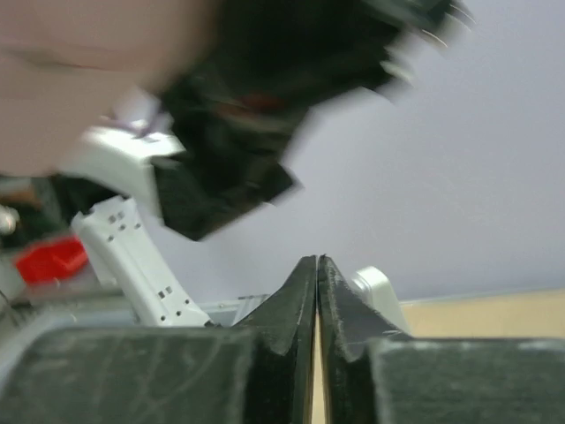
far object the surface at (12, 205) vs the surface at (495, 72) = The surface at (12, 205).
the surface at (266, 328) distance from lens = 7.9 cm.
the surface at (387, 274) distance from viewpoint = 72.9 cm.
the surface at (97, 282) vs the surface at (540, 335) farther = The surface at (97, 282).
